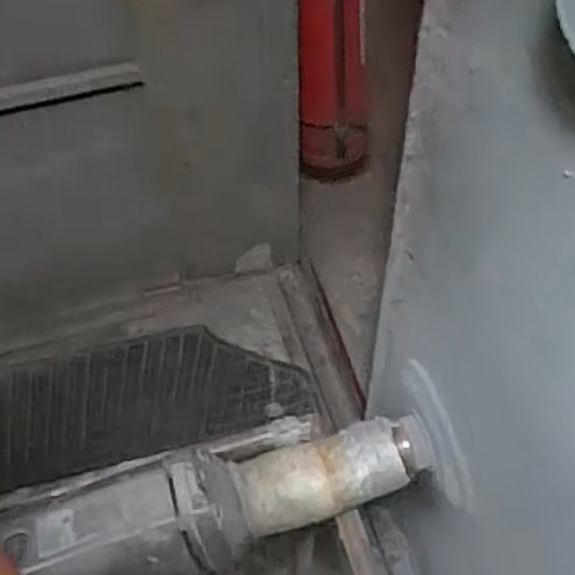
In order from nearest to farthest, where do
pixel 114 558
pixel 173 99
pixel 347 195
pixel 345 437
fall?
pixel 114 558 → pixel 345 437 → pixel 173 99 → pixel 347 195

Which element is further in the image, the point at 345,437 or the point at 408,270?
the point at 408,270

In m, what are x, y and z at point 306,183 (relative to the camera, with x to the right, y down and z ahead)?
(0.043, -0.237, 1.774)

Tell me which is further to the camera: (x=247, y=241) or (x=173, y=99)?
(x=247, y=241)

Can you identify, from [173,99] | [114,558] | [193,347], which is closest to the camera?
[114,558]

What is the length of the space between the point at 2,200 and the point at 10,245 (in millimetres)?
116

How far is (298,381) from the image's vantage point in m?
1.556

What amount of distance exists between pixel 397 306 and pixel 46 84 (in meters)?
0.654

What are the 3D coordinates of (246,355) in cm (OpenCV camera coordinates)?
(-8.3, 13.7, 157.1)

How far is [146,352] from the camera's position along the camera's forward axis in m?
1.591

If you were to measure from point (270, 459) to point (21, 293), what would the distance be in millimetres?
1177

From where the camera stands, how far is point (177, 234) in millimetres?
1699

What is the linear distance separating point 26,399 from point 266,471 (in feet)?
3.479

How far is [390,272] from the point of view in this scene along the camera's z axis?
997 mm

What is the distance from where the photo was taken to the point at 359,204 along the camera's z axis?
171.8cm

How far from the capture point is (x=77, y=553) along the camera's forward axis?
1.902ft

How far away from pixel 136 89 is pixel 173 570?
3.097 feet

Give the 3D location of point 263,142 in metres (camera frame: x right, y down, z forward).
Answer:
(-0.050, -0.304, 1.642)

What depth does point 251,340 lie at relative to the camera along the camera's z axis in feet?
5.579

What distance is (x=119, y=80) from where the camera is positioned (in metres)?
1.304

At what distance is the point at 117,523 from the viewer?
0.586 metres

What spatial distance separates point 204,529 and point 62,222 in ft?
3.683

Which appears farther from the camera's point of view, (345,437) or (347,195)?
(347,195)
